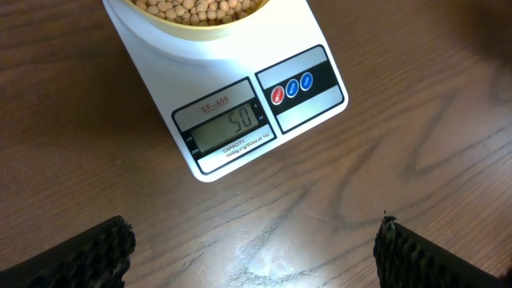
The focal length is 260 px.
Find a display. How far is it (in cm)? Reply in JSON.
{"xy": [221, 130], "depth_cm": 20.4}
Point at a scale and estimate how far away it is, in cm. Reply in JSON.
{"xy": [246, 88], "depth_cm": 20.7}
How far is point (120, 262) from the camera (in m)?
0.092
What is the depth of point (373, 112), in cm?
25.6
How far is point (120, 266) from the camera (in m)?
0.092
